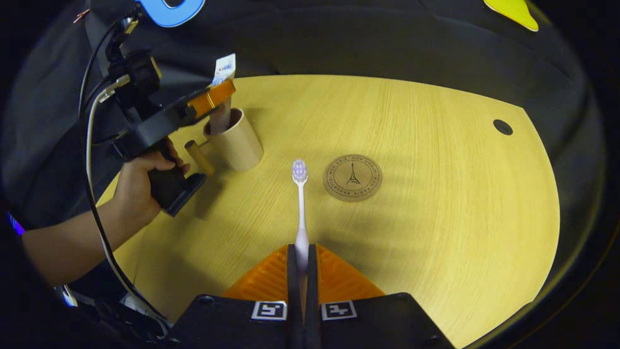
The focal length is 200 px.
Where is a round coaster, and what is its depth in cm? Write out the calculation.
Pixel: (353, 177)
Edges: (323, 178), (381, 178)
Size in the image = 381 − 323 = 58 px
Physical size ≈ 9.3 cm
Depth = focal length × physical size ÷ size in the image = 200 × 9.3 ÷ 58 = 32.1 cm
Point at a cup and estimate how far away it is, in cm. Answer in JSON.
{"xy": [235, 140], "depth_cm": 32.6}
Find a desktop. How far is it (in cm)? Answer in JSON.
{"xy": [426, 180], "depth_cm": 26.6}
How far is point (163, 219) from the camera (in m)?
0.344
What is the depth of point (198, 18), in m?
0.413
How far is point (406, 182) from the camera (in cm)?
27.5
